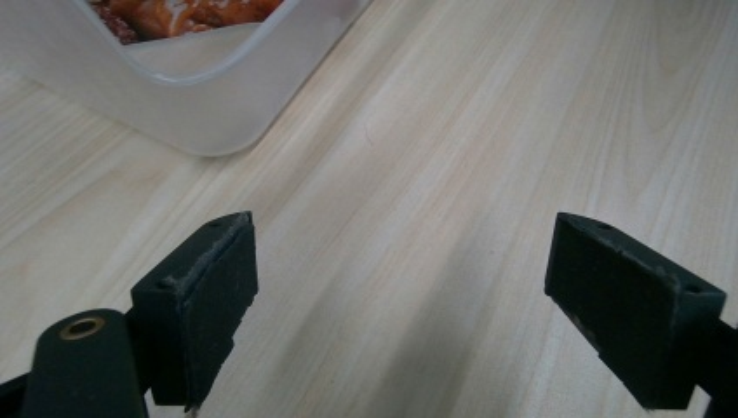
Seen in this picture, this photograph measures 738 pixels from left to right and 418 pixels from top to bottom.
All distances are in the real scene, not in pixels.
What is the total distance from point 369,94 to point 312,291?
0.095 metres

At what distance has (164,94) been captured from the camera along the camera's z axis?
10.9 centimetres

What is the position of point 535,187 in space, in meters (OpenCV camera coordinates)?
(0.068, -0.009, 0.155)

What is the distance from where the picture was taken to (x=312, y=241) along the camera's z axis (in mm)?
141

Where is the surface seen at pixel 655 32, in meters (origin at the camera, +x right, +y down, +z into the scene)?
(0.156, -0.096, 0.204)

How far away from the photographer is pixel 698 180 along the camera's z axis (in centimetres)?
16.0

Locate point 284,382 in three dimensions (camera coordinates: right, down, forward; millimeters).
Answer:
(-27, 55, 119)

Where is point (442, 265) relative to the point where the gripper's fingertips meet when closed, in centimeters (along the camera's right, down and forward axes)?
(1.7, 1.3, 2.5)

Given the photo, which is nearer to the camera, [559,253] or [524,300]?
[559,253]

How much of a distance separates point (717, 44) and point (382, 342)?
0.237 meters

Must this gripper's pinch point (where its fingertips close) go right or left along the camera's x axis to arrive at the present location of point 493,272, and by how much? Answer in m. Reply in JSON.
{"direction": "right", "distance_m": 0.036}

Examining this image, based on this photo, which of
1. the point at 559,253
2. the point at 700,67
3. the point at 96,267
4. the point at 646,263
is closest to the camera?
the point at 646,263

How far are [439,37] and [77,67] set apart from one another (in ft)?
0.515

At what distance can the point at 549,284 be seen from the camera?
0.096m

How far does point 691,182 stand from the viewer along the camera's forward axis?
159mm

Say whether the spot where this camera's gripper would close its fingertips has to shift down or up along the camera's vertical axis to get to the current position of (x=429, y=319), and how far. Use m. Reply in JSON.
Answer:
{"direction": "down", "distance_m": 0.030}

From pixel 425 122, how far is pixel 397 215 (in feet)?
0.159

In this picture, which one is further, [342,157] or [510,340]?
[342,157]

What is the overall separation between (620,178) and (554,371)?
88 millimetres

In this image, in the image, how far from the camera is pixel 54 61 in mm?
128

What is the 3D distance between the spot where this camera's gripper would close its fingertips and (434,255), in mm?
32

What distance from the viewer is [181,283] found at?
6.1cm

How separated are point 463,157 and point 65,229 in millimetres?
158

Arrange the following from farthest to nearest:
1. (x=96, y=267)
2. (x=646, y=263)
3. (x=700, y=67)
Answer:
(x=700, y=67)
(x=96, y=267)
(x=646, y=263)

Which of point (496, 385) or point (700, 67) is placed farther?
point (700, 67)

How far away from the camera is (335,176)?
0.154 meters

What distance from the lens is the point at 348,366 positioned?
0.122 m
